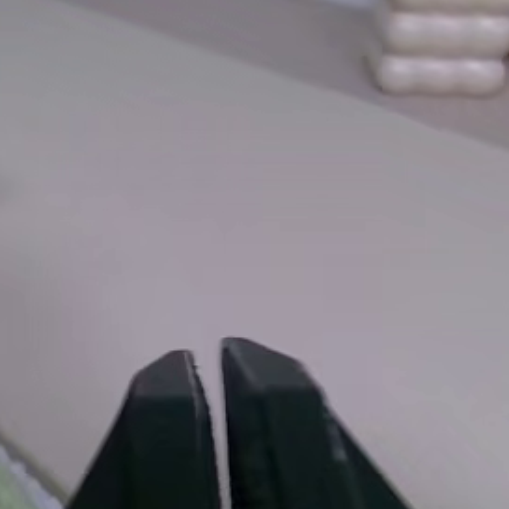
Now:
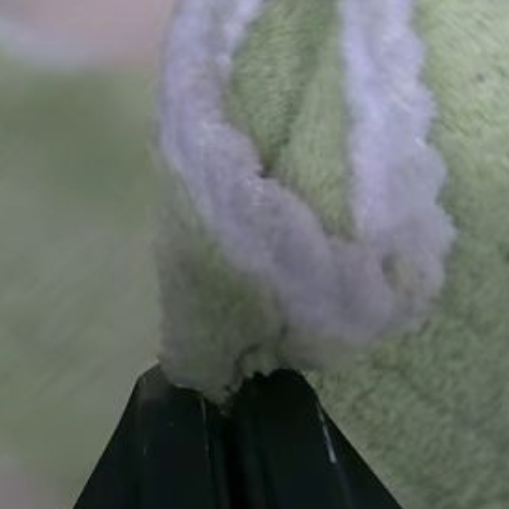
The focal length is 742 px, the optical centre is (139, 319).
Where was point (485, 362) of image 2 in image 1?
out of view
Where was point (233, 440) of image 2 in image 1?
on the gripper
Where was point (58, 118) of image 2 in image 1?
out of view
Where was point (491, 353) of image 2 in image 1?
out of view
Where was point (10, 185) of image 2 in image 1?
out of view
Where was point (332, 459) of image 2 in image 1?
on the gripper
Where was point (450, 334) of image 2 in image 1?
out of view
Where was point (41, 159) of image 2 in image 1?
out of view
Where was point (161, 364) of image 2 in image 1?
moved
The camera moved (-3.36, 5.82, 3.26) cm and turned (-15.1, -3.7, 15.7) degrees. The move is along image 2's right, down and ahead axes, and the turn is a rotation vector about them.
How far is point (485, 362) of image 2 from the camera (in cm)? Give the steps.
Same point in image 1: out of view, so can't triangulate
Estimated depth ~ 9.2 cm
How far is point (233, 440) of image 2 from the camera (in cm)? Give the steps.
Same point in image 1: it moves with the camera, so can't triangulate
Estimated depth ~ 7.2 cm
